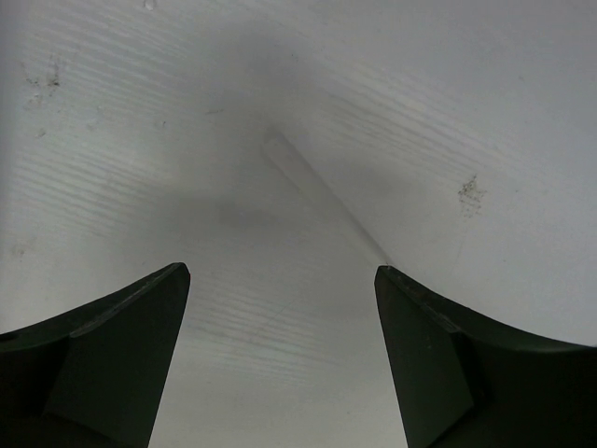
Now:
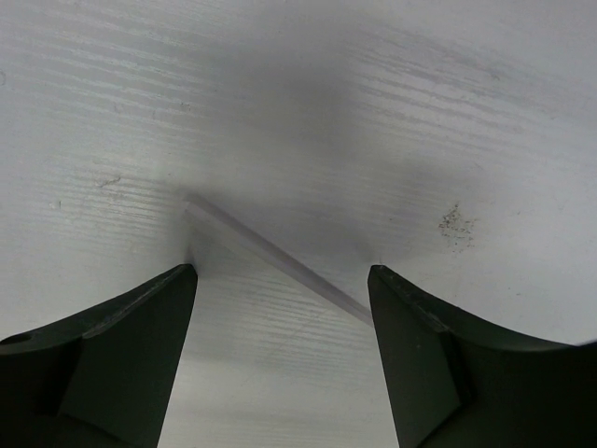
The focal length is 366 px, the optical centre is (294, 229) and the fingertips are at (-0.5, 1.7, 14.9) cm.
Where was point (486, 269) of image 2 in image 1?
[485, 235]
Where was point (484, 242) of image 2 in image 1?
[489, 211]
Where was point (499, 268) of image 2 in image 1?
[495, 235]
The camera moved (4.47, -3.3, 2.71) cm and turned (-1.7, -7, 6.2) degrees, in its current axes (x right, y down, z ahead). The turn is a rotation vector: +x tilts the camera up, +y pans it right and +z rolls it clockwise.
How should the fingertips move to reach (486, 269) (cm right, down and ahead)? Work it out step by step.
Match in image 1: (485, 235)
Lens distortion: small
Corrected for the turn = (485, 235) rotated by (1.7, 7, -6.2) degrees = (545, 199)
Shift in y = 199 - 269 = -70 px
Pixels from centre = 199 - 229 = -30 px
Depth = (focal length * move down - pixels from centre * move ahead) / shift = (366 * (-3.3) - (-30) * 2.71) / (-70) = (-1207.8 - (-81.3)) / (-70) = -1126.5 / (-70) = 16.1 cm
Right of the camera = (x - centre x) * depth / focal length = (486 - 294) * 16.1 / 366 = 8.4 cm
Down from the camera = (y - centre y) * depth / focal length = (269 - 229) * 16.1 / 366 = 1.8 cm
Offset = (right, down, depth) - fingertips = (8.4, 1.8, 16.1) - (-0.5, 1.7, 14.9) = (8.9, 0.1, 1.2) cm
Would closing now pinch that exact spot? no
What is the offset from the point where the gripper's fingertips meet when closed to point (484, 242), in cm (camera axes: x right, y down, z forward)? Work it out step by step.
Match in image 1: (489, 211)
Lens distortion: small
Corrected for the turn = (489, 211) rotated by (1.7, 7, -6.2) degrees = (547, 173)
Shift in y = 173 - 242 = -69 px
Pixels from centre = 173 - 229 = -56 px
Depth = (focal length * move down - pixels from centre * move ahead) / shift = (366 * (-3.3) - (-56) * 2.71) / (-69) = (-1207.8 - (-151.76)) / (-69) = -1056.04 / (-69) = 15.3 cm
Right of the camera = (x - centre x) * depth / focal length = (484 - 294) * 15.3 / 366 = 7.9 cm
Down from the camera = (y - centre y) * depth / focal length = (242 - 229) * 15.3 / 366 = 0.5 cm
Offset = (right, down, depth) - fingertips = (7.9, 0.5, 15.3) - (-0.5, 1.7, 14.9) = (8.4, -1.2, 0.4) cm
Would closing now pinch that exact spot? no
